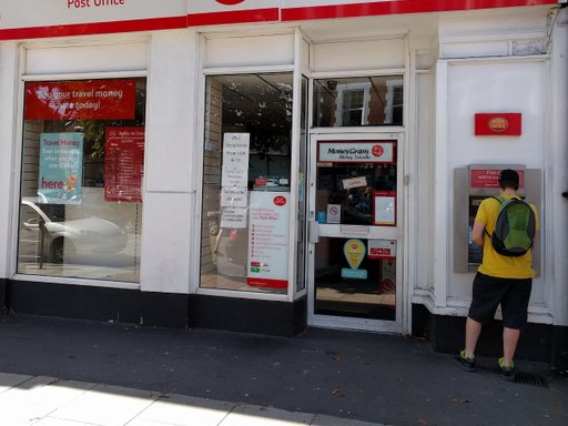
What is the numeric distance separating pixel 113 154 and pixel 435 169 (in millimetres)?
3897

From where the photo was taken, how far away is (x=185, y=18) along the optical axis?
5.75 metres

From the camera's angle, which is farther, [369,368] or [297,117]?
[297,117]

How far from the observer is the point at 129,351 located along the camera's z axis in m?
5.21

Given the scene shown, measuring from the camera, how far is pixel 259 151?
6.02m

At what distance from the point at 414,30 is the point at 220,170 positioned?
268cm

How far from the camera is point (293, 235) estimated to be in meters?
5.72

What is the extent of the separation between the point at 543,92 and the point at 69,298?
5.78 metres

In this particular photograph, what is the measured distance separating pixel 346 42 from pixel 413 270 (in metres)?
2.74

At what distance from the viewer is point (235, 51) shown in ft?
19.5

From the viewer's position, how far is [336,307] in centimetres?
615

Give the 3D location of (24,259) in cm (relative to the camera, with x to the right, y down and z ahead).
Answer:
(-335, 60, 671)

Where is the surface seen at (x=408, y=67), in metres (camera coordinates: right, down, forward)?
(1.40, -1.64, 5.78)

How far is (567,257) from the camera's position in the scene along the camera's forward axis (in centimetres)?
480

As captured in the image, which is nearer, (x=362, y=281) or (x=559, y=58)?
(x=559, y=58)

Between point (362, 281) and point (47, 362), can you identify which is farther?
point (362, 281)

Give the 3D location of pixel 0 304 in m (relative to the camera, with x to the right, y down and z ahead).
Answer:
(-3.58, 1.16, 6.56)

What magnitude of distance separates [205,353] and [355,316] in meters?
1.88

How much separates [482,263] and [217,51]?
12.2 feet

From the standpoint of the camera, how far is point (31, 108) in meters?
6.74

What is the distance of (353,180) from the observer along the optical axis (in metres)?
6.08
